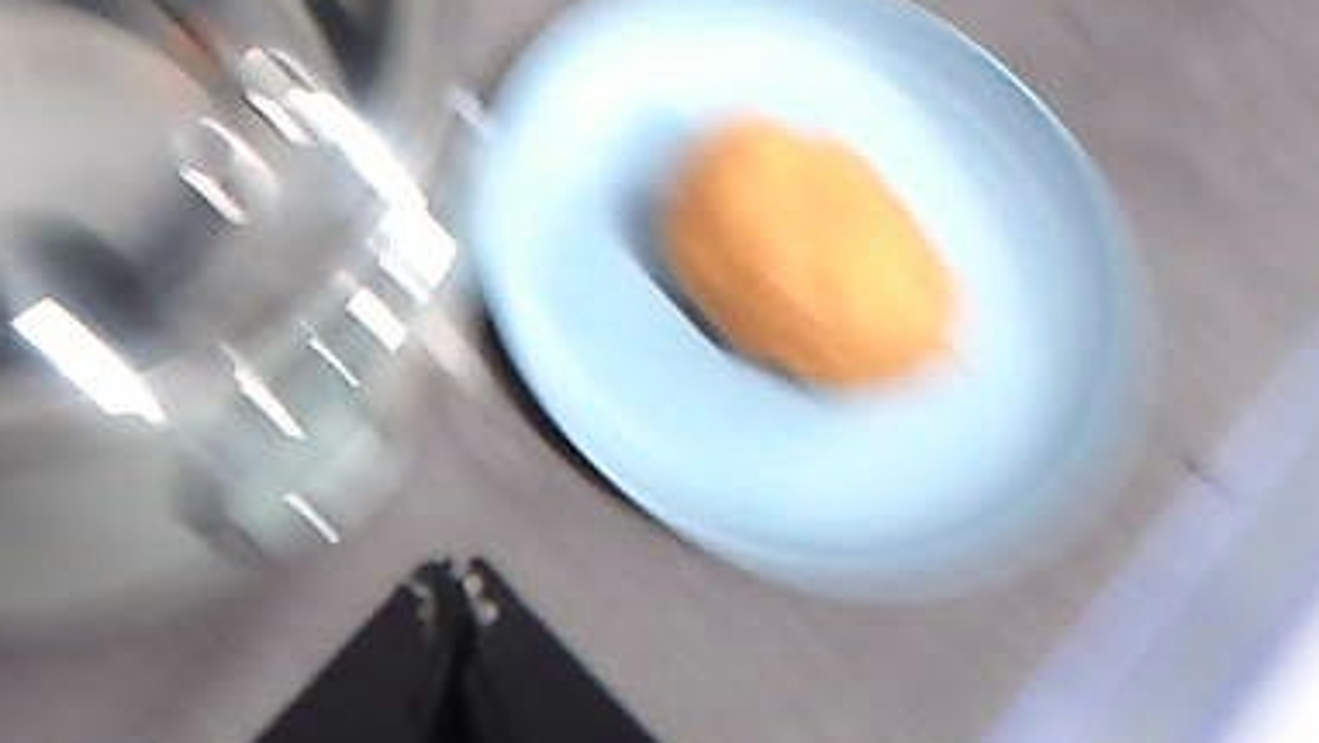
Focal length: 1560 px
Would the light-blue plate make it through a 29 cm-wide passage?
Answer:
Yes.
